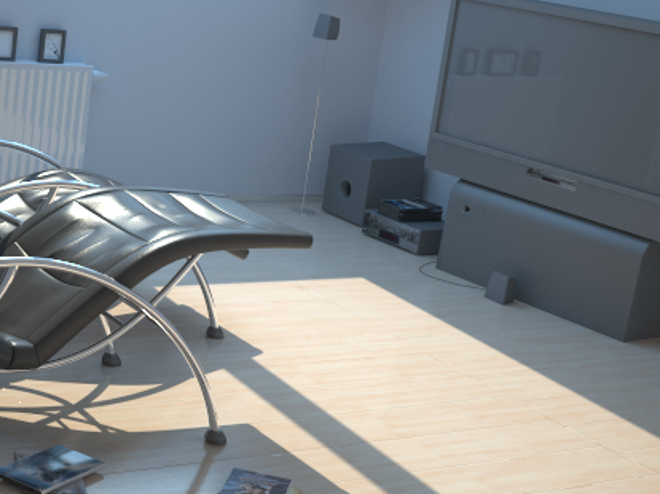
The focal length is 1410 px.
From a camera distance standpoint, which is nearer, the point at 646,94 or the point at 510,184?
the point at 646,94

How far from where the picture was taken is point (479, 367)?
602 centimetres

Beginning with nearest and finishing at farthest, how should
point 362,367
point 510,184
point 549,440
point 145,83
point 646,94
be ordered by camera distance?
point 549,440, point 362,367, point 646,94, point 510,184, point 145,83

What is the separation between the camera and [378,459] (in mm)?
4847

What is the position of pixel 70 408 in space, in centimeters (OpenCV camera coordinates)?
(-89, 56, 484)

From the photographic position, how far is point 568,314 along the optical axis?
6.95 meters

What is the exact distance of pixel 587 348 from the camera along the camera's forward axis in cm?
655

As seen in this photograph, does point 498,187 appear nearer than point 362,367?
No

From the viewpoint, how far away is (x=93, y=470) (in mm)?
4323

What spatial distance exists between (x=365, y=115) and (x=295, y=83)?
597 millimetres

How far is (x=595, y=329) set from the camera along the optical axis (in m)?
6.84

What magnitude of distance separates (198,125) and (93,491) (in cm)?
419

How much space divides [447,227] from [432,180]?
98 centimetres

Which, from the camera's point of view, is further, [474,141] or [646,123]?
[474,141]

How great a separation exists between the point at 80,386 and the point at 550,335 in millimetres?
2480

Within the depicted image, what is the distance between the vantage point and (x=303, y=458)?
15.6 feet

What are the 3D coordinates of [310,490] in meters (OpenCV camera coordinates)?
(-0.07, 0.77, 4.51)

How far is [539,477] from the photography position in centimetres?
493

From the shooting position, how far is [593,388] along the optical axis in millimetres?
5986

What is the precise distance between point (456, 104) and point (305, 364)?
2284 mm

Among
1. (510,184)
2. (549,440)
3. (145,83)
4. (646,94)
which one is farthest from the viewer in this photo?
(145,83)

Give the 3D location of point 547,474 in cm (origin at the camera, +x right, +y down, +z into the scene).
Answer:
(73, 77, 497)

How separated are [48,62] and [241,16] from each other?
1.26m
